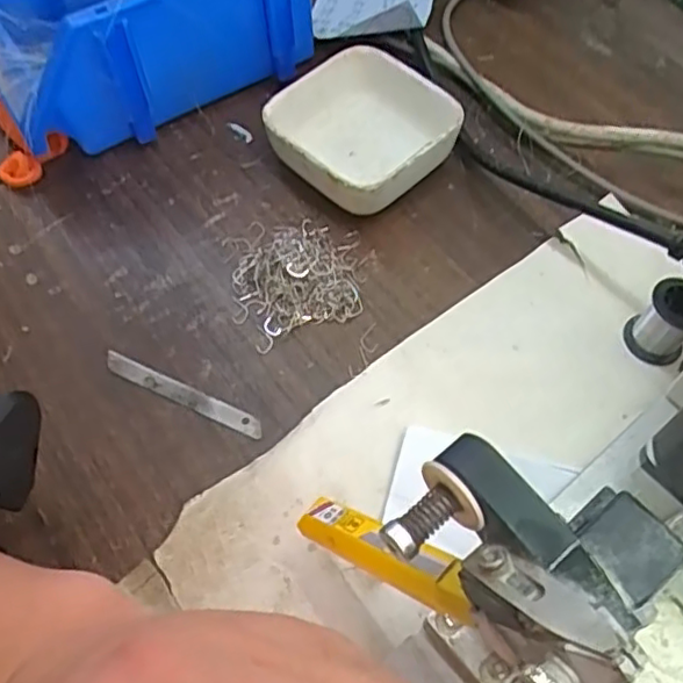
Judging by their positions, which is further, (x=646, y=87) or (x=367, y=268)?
(x=646, y=87)

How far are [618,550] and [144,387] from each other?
225 millimetres

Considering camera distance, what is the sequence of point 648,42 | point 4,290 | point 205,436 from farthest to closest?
1. point 648,42
2. point 4,290
3. point 205,436

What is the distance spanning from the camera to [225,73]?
1.318 ft

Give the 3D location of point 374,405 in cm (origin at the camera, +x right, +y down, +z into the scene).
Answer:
(1.4, 2.8, 30.8)

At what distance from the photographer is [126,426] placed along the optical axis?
0.313 metres

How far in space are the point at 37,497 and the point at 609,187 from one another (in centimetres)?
31.5

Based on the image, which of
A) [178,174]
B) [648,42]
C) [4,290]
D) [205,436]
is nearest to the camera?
[205,436]

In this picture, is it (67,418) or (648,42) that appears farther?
(648,42)

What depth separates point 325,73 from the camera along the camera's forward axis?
15.61 inches

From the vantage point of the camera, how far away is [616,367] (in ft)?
1.062

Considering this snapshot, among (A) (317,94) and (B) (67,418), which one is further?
(A) (317,94)

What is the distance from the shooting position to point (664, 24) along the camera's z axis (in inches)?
17.97

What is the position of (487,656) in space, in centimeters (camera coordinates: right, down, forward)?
(4.9, 10.6, 23.5)

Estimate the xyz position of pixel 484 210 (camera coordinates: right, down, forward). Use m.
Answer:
(0.076, -0.069, 0.377)

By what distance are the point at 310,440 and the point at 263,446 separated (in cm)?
2.2

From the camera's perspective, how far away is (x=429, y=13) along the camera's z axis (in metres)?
0.437

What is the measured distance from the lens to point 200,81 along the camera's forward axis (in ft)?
1.295

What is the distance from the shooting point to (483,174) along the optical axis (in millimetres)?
389

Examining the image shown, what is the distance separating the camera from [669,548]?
0.522ft

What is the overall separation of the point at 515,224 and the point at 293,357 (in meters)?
0.138

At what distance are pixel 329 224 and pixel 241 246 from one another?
4.7cm

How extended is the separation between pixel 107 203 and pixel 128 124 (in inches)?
1.84
